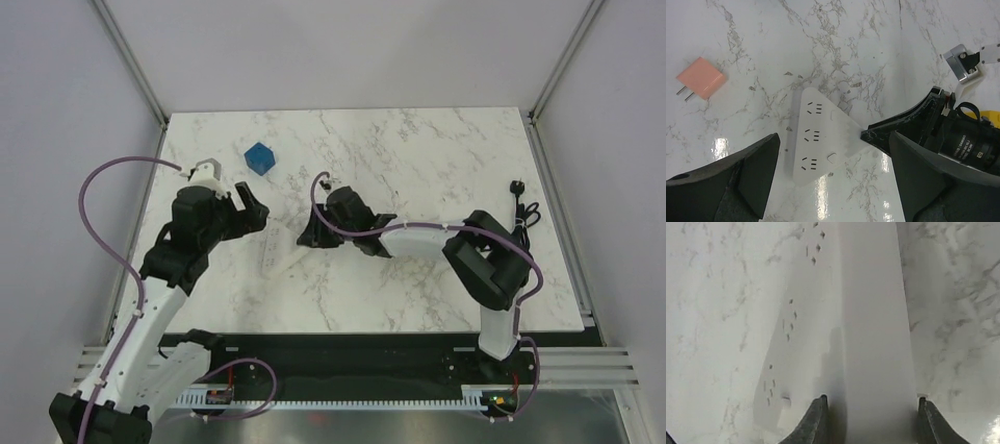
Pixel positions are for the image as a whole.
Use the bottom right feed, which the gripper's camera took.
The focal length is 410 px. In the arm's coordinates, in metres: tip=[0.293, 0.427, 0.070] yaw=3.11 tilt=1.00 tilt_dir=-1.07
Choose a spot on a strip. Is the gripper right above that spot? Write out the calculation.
Strip: at (866, 302)
Going straight down, the gripper lands at: (952, 391)
Error right in the image: about -0.006 m
Error up in the image: about 0.040 m
Image right, in the arm's axes = (cos(yaw), sin(yaw)) = (cos(3.11), sin(3.11)) = (-1.000, 0.032)
Image up, in the arm's axes = (-sin(yaw), cos(yaw)) = (-0.032, -1.000)
Move = error right * image right + error up * image up = -0.006 * (-1.000, 0.032) + 0.040 * (-0.032, -1.000) = (0.005, -0.040) m
New position = tip + move = (0.293, 0.427) + (0.005, -0.040) = (0.298, 0.387) m
Distance to move = sqrt(0.005^2 + (-0.040)^2) = 0.040 m
Lined up (within 0.02 m)? 0.040 >= 0.02, so no
